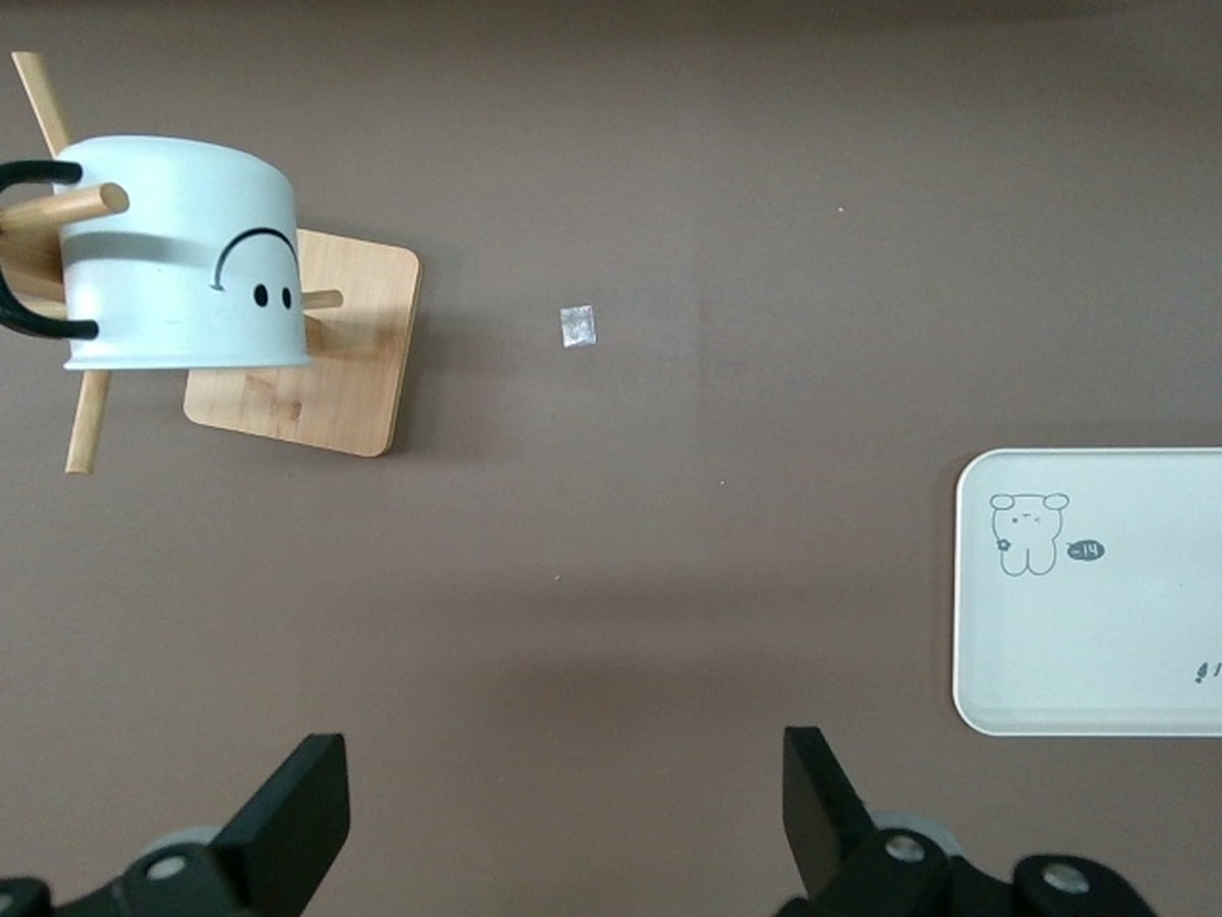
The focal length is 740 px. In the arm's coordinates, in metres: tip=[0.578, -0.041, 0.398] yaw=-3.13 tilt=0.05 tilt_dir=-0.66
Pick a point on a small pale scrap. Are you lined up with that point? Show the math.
Small pale scrap: pixel (575, 319)
Going straight down, the gripper lands at: (623, 516)
Gap right in the image ≈ -0.033 m
Gap up in the image ≈ 0.150 m
Image right, in the arm's axes = (cos(yaw), sin(yaw)) = (cos(-3.13), sin(-3.13)) = (-1.000, -0.012)
Image up, in the arm's axes = (-sin(yaw), cos(yaw)) = (0.012, -1.000)
Move = gap right × image right + gap up × image up = -0.033 × (-1.000, -0.012) + 0.150 × (0.012, -1.000) = (0.035, -0.150) m
Target = tip + move = (0.578, -0.041) + (0.035, -0.150) = (0.613, -0.191) m
Length of the move = √(0.035² + (-0.150)²) = 0.154 m
Lined up (within 0.02 m)? 0.154 ≥ 0.02, so no
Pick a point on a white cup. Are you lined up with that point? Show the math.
White cup: pixel (180, 281)
Going straight down, the gripper lands at: (623, 516)
Gap right in the image ≈ -0.156 m
Gap up in the image ≈ 0.128 m
Image right, in the arm's axes = (cos(yaw), sin(yaw)) = (cos(-3.13), sin(-3.13)) = (-1.000, -0.012)
Image up, in the arm's axes = (-sin(yaw), cos(yaw)) = (0.012, -1.000)
Move = gap right × image right + gap up × image up = -0.156 × (-1.000, -0.012) + 0.128 × (0.012, -1.000) = (0.158, -0.126) m
Target = tip + move = (0.578, -0.041) + (0.158, -0.126) = (0.736, -0.167) m
Length of the move = √(0.158² + (-0.126)²) = 0.202 m
Lined up (within 0.02 m)? 0.202 ≥ 0.02, so no
